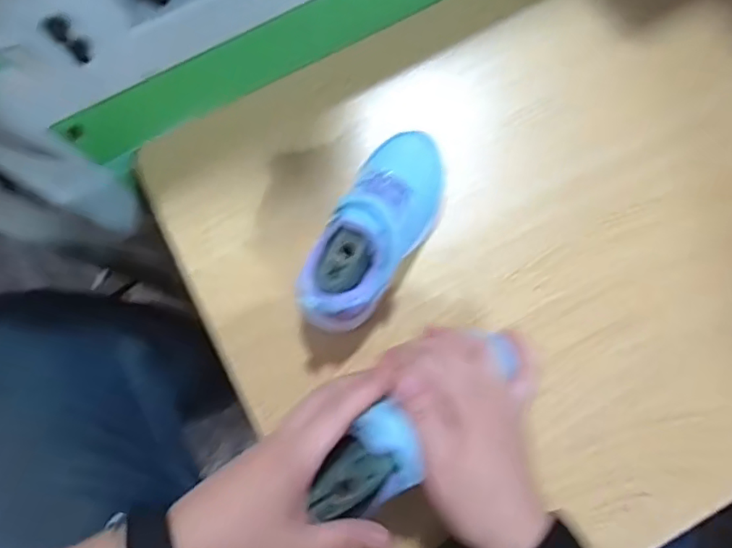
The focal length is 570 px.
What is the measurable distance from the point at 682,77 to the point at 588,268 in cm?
19.4

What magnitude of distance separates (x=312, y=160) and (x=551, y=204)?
8.12 inches

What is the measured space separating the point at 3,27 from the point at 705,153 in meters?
0.517

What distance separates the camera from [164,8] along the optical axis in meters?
0.370

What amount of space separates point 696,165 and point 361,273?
301 millimetres

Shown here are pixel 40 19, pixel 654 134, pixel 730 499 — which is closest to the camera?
pixel 40 19

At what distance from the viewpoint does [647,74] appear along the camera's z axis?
48.9 centimetres

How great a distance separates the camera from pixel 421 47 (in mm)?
509

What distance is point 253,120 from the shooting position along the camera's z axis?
1.586 ft

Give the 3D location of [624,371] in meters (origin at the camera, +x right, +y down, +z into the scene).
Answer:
(0.204, 0.075, 0.449)

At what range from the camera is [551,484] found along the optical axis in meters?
0.429

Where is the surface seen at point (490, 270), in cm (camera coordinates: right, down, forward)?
(10.2, -0.5, 46.1)

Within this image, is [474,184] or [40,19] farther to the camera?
[474,184]

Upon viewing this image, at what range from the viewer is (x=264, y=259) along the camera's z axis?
469 millimetres

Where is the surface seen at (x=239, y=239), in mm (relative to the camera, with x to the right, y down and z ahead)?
(-105, -30, 474)

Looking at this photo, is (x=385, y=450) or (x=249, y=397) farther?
(x=249, y=397)

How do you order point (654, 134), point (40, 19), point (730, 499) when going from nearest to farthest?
point (40, 19), point (730, 499), point (654, 134)

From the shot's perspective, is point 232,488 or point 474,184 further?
point 474,184

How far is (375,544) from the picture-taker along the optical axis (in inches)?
14.16

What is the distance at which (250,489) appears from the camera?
1.113ft

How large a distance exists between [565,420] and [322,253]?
22.5 centimetres

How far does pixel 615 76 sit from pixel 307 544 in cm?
44.8

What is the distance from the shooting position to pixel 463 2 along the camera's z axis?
20.35 inches
